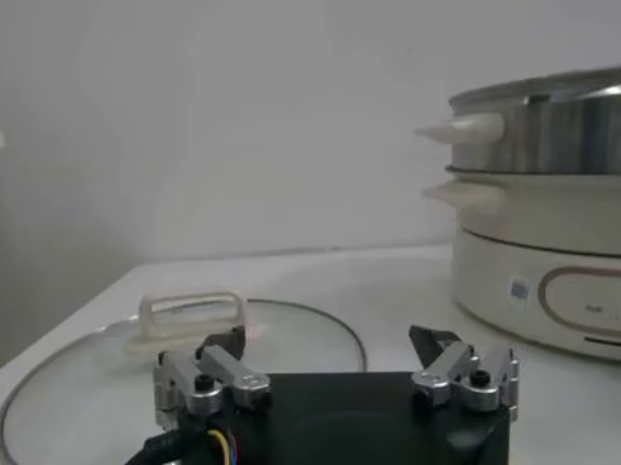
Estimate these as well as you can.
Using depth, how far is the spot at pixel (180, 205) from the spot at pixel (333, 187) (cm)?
25.4cm
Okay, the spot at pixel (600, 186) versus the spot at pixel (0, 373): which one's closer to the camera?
the spot at pixel (600, 186)
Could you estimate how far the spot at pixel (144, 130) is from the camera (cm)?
65.4cm
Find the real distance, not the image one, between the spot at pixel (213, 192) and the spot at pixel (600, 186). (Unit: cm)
53.2cm
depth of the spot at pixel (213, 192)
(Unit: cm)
68.4cm
